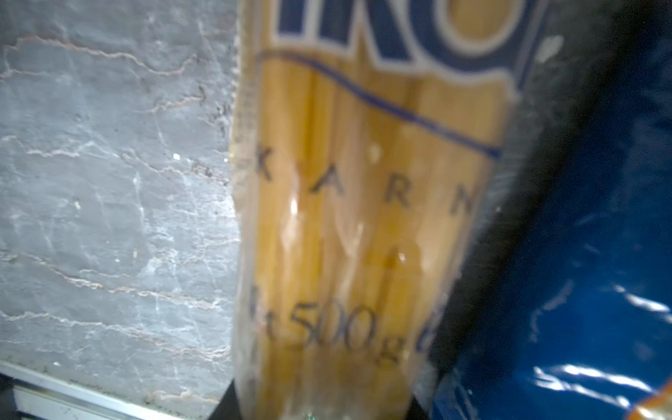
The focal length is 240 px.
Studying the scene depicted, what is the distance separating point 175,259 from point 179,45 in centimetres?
7.6

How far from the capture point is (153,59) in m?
0.074

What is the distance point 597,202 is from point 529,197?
0.017m

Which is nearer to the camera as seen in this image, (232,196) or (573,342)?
(573,342)

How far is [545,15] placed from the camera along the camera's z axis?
0.068 meters

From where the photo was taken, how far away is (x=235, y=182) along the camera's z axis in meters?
0.085

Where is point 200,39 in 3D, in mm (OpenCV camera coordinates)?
(-43, -51, 72)

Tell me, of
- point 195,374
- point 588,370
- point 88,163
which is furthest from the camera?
point 195,374

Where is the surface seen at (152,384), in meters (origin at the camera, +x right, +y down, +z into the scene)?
(-0.102, 0.091, 0.124)

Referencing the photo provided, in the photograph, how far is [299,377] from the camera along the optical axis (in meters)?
0.062

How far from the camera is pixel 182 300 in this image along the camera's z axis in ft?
0.343

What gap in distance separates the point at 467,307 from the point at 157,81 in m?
0.139

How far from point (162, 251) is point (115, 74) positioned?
6.4cm

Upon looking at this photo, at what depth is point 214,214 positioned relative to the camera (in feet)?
0.297

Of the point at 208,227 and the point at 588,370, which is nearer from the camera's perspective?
the point at 588,370

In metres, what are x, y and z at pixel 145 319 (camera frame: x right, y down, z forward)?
(-0.093, 0.050, 0.110)

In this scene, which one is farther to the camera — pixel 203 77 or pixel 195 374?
pixel 195 374

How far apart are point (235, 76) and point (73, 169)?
7.7cm

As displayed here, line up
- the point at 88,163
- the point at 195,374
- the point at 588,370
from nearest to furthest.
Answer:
the point at 588,370
the point at 88,163
the point at 195,374

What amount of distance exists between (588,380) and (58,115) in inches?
7.21

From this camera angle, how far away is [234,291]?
0.333ft

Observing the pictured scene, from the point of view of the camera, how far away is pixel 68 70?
3.00 inches

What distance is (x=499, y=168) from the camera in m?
0.081
